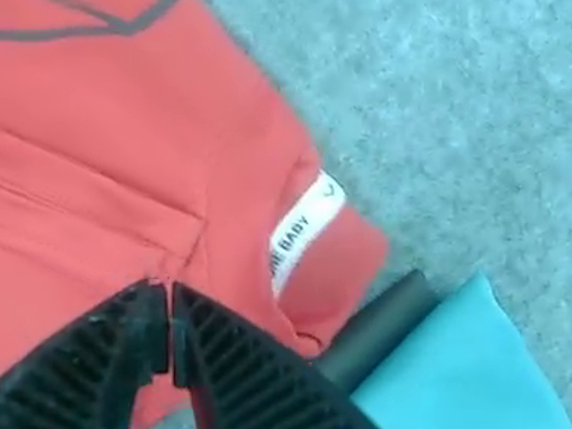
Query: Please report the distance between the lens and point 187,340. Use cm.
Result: 11.7 cm
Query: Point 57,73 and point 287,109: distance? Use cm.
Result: 7.2 cm
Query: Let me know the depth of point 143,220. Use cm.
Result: 21.1 cm
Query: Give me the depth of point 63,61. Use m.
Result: 0.191 m
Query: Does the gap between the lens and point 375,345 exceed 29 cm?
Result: no
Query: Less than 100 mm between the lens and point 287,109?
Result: no
